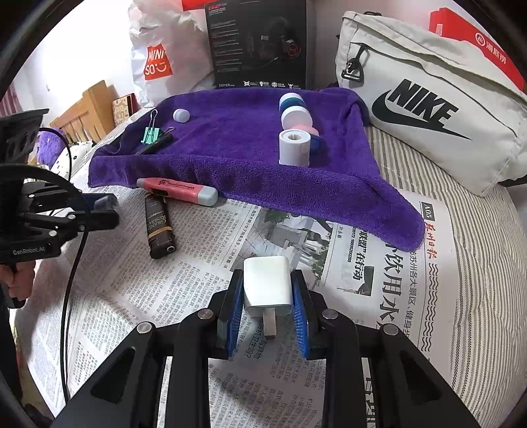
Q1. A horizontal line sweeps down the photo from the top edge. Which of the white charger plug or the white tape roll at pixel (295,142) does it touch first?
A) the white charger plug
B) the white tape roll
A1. B

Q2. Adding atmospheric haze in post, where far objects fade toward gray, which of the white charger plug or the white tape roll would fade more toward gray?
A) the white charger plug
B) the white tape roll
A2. B

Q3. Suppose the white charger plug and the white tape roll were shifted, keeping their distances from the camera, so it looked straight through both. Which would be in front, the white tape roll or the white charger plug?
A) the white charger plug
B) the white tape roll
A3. A

